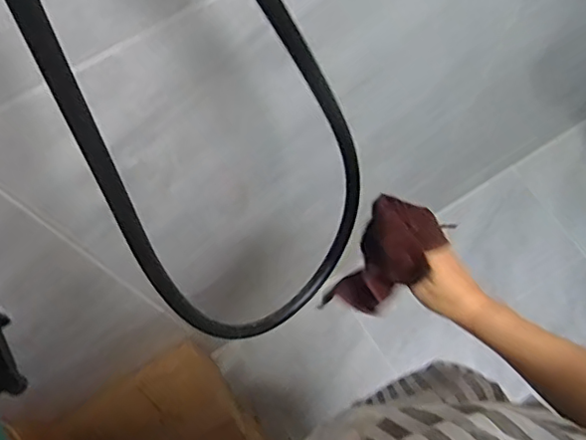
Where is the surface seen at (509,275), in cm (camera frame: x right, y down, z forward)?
(56.3, 14.3, 151.1)

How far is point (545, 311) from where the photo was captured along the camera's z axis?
4.866ft

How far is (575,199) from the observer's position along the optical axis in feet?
5.25

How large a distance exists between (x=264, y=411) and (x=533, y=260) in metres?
0.80

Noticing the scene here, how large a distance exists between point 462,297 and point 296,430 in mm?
903

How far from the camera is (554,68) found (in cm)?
145.2

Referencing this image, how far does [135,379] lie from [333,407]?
0.50m

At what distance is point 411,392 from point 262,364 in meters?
0.73

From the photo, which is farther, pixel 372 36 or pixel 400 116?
pixel 400 116

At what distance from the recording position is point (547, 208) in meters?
1.58

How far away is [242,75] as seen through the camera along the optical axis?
20.62 inches

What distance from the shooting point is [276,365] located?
140.9 centimetres

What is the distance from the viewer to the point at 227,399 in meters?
1.20

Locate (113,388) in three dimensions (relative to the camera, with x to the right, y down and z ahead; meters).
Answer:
(-0.350, 0.330, 1.139)

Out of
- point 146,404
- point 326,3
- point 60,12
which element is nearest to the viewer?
point 60,12

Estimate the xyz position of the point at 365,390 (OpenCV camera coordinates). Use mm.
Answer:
(177, 416, 1420)

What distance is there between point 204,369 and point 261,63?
81.3 cm

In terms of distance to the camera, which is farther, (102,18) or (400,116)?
(400,116)

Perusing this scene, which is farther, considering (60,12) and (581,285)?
(581,285)

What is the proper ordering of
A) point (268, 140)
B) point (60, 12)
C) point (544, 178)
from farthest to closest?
point (544, 178) > point (268, 140) > point (60, 12)

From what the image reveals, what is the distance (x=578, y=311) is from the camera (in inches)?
58.32

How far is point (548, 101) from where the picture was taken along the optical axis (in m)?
1.52

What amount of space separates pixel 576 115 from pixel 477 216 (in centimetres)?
37.9
